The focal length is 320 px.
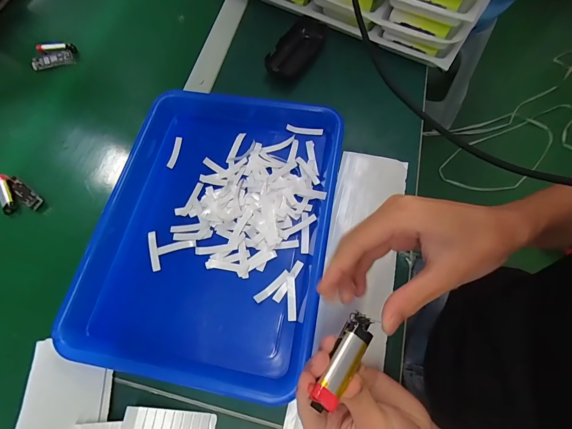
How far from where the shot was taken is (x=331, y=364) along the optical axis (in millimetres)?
204

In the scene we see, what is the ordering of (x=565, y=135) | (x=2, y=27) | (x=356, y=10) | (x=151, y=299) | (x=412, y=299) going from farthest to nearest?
(x=565, y=135)
(x=2, y=27)
(x=151, y=299)
(x=356, y=10)
(x=412, y=299)

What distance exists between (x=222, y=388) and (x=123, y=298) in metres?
0.146

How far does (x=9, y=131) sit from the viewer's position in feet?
2.050

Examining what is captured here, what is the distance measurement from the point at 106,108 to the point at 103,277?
536 mm

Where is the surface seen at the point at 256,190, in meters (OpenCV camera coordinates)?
(-0.035, -0.028, 0.377)

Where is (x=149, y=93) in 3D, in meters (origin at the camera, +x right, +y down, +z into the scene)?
(-0.308, -0.273, 0.723)

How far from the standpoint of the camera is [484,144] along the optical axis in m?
1.358

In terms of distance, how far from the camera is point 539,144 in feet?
4.416

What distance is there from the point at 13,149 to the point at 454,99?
4.346 ft

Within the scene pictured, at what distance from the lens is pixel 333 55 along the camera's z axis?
18.98 inches

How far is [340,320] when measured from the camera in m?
0.312

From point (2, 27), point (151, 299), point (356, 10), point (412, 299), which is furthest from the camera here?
point (2, 27)

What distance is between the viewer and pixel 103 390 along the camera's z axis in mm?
305

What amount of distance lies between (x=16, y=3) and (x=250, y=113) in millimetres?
576

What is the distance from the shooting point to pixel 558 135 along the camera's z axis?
1.330m

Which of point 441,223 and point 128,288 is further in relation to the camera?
point 128,288

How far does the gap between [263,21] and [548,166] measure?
1424mm

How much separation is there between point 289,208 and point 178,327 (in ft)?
0.562

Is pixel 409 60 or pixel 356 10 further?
pixel 409 60

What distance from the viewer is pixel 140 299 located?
33.9 centimetres

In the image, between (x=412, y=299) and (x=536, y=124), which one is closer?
(x=412, y=299)

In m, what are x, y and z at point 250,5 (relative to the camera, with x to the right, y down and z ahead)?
(-0.059, -0.349, 0.537)
